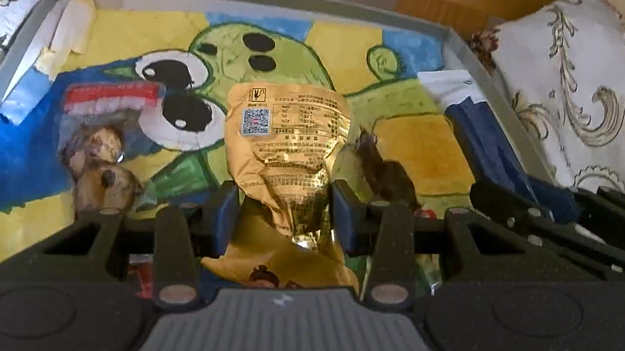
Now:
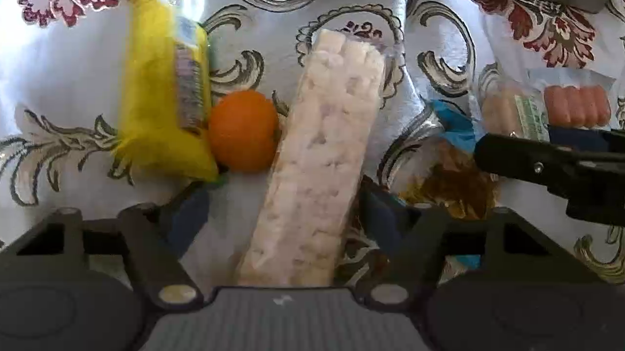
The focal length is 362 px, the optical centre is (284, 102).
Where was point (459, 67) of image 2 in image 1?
out of view
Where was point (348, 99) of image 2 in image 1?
out of view
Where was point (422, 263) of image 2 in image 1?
on the gripper
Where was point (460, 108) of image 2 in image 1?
out of view
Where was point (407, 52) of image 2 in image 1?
out of view
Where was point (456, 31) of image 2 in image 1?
out of view
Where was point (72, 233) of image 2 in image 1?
on the gripper
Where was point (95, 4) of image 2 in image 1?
out of view
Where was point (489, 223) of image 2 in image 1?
on the gripper
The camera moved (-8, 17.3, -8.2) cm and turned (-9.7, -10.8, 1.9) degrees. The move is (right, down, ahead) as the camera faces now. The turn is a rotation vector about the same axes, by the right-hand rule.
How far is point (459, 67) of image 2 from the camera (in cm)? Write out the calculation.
Match in image 1: out of view, so can't triangulate
Depth by eye ≈ 19.4 cm
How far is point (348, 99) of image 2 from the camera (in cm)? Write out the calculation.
Match in image 1: out of view, so can't triangulate
Depth by eye ≈ 15.5 cm
